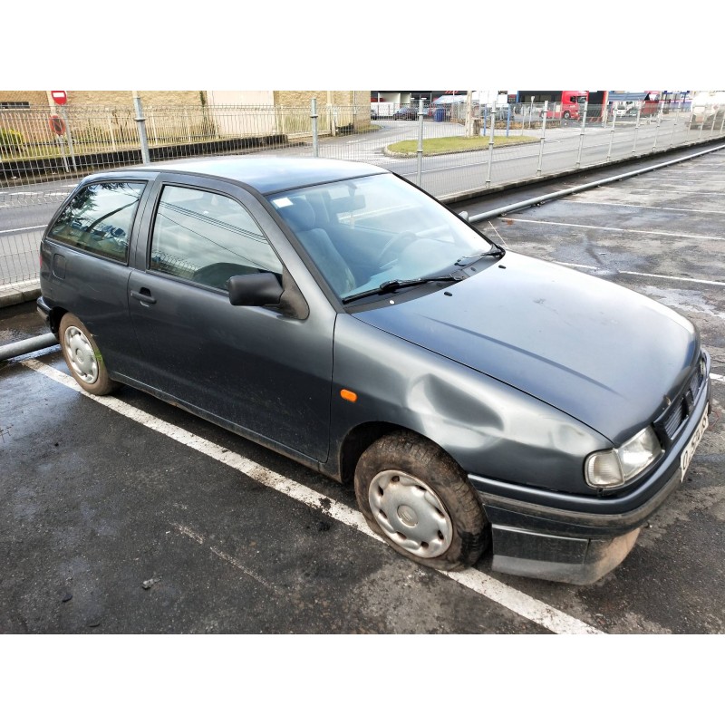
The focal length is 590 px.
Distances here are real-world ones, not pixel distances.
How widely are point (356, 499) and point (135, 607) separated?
1181mm

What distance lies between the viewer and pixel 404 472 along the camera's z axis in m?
2.57

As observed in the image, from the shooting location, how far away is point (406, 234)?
3391mm

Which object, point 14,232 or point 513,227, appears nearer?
point 14,232

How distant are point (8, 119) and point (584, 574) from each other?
6841mm

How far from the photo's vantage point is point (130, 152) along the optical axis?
7203 millimetres

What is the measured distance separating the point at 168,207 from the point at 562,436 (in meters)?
2.50

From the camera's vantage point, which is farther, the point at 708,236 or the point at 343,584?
the point at 708,236

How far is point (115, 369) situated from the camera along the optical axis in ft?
13.1

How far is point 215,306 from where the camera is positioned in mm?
3084

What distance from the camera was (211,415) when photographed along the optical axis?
3408 mm

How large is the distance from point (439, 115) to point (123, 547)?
11953mm

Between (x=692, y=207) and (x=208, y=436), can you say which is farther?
(x=692, y=207)

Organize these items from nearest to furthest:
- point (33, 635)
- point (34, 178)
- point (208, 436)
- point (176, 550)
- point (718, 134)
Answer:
1. point (33, 635)
2. point (176, 550)
3. point (208, 436)
4. point (34, 178)
5. point (718, 134)

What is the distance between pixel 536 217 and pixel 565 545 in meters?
9.61

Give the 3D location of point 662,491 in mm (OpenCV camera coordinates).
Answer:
(1188, 512, 2352)

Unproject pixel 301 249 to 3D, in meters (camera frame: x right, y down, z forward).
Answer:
(-0.29, -0.54, 2.84)

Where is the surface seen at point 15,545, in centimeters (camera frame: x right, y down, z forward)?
(-172, 91, 295)

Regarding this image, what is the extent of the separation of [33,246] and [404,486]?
636cm

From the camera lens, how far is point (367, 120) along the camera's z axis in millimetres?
11180

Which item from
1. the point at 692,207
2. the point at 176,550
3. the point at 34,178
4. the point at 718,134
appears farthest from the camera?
the point at 718,134

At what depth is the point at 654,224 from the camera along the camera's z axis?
1018cm

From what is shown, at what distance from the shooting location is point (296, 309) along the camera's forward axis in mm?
2764
